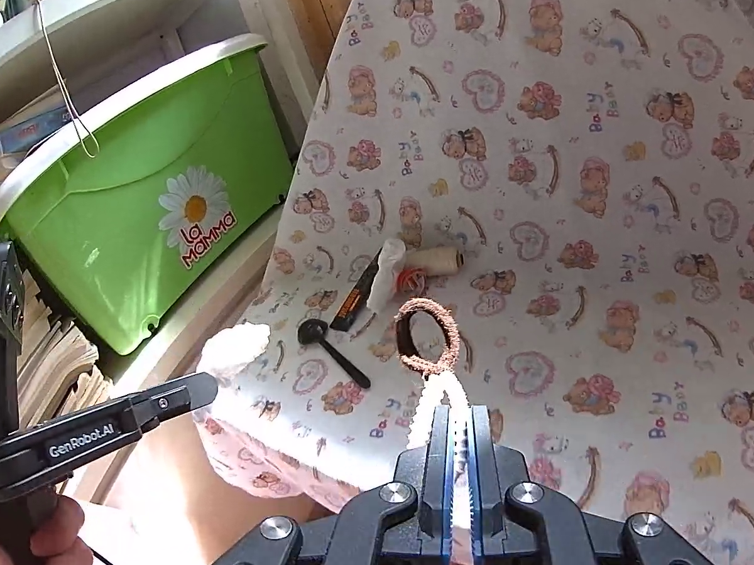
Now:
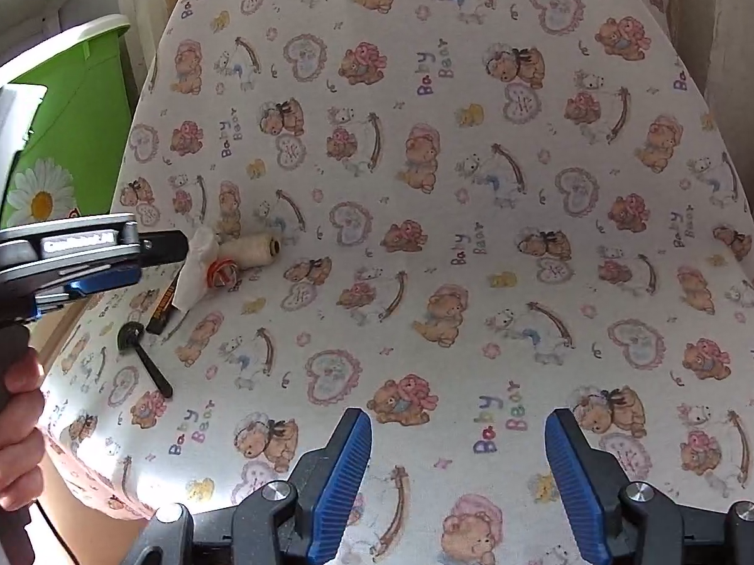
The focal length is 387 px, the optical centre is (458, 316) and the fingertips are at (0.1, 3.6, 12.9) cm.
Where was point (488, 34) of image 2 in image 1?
[646, 79]
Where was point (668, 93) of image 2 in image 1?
out of view
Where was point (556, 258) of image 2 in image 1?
[706, 279]
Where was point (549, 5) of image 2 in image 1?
[694, 54]
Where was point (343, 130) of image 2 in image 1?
[523, 158]
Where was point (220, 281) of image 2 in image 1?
[408, 287]
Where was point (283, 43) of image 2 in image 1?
[461, 76]
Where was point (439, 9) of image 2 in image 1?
[603, 54]
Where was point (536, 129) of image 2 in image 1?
[688, 164]
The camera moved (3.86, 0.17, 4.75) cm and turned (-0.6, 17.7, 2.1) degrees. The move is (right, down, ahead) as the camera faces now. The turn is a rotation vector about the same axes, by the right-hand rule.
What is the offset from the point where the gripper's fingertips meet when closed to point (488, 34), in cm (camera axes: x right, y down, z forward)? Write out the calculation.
Match in image 1: (646, 79)
Lens distortion: large, but it has little effect on this depth
Without the rotation = (646, 79) rotated by (0.6, -17.7, -2.1) degrees = (507, 91)
Shift in y = 91 - 34 = 57 px
Pixels from centre = 91 - 316 = -225 px
Depth = (focal length * move down - pixels from centre * move ahead) / shift = (387 * 0.17 - (-225) * 4.75) / 57 = (65.79 - (-1068.75)) / 57 = 1134.54 / 57 = 19.9 cm
Right of the camera: about 1.9 cm
Down from the camera: about -18.1 cm
Offset = (right, down, depth) - fingertips = (1.9, -18.1, 19.9) - (0.1, 3.6, 12.9) = (1.8, -21.7, 7.0) cm
Between the fingers? no
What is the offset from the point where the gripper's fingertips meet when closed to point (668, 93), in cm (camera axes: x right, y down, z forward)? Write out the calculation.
Match in image 1: out of view, so can't triangulate
Estimated depth: about 19.3 cm
Right of the camera: about 13.7 cm
Down from the camera: about -14.6 cm
Offset = (right, down, depth) - fingertips = (13.7, -14.6, 19.3) - (0.1, 3.6, 12.9) = (13.6, -18.2, 6.4) cm
Between the fingers? no
